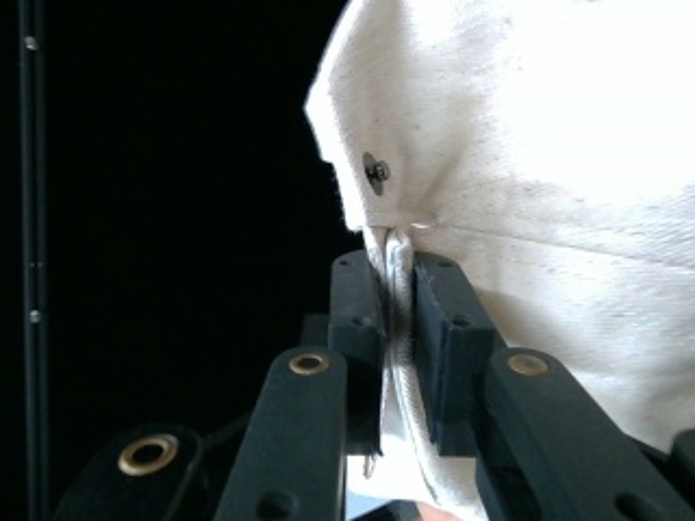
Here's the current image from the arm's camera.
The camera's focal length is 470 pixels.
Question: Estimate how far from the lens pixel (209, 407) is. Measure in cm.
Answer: About 120.9 centimeters.

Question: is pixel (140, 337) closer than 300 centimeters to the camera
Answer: Yes.

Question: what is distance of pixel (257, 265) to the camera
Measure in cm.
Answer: About 119.6 centimeters.

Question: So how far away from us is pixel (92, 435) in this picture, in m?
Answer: About 1.076 meters.

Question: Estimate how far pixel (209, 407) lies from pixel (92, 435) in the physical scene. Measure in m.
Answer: About 0.267 meters.

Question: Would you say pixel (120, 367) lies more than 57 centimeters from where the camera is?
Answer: Yes.

